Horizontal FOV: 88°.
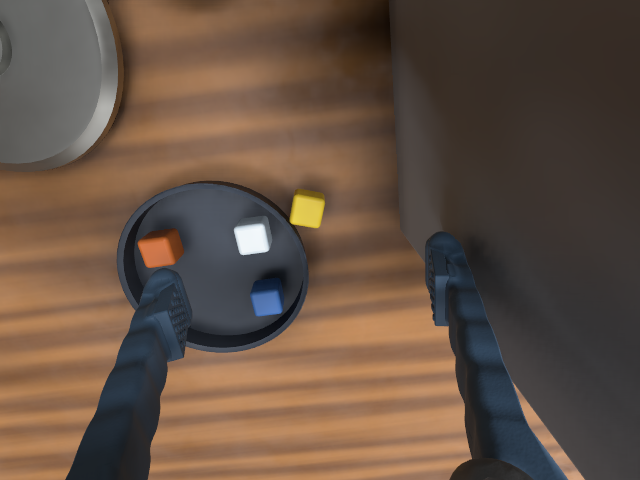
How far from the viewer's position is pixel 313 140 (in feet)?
0.949

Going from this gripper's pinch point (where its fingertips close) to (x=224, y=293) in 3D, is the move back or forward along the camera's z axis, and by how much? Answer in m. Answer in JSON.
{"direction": "forward", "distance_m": 0.163}

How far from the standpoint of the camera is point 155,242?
28.7 centimetres

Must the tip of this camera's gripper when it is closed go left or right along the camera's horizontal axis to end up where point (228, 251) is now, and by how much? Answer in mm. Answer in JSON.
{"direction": "left", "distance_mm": 82}

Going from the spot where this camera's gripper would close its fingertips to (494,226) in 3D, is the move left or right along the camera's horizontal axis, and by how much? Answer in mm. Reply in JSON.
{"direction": "right", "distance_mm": 81}

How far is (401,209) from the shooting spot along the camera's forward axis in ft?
0.988

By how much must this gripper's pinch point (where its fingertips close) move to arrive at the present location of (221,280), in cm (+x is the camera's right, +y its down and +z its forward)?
(-9.2, 2.2, 15.8)

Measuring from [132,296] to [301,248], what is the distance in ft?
0.557

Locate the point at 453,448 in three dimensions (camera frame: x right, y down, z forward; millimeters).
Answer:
(178, 278, 439)

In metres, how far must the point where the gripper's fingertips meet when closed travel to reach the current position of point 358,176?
0.154

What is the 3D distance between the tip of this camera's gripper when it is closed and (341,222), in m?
0.150

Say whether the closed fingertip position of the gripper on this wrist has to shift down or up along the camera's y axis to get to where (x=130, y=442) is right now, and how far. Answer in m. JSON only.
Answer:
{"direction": "down", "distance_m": 0.035}

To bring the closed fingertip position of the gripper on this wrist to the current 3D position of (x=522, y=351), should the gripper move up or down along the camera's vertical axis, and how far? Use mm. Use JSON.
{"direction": "down", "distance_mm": 25}

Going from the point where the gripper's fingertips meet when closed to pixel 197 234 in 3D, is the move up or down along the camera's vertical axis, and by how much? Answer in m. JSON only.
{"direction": "up", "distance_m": 0.024}

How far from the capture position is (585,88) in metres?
0.083

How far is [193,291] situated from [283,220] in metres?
0.130

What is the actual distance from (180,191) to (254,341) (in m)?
0.166

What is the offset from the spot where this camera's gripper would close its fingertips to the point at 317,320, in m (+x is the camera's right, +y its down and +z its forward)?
(0.005, 0.069, 0.183)

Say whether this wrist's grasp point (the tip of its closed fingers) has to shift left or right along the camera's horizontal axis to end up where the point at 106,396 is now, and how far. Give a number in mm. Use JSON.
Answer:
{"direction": "left", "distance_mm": 56}

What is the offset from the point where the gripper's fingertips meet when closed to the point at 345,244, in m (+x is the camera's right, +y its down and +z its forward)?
(0.033, -0.015, 0.151)
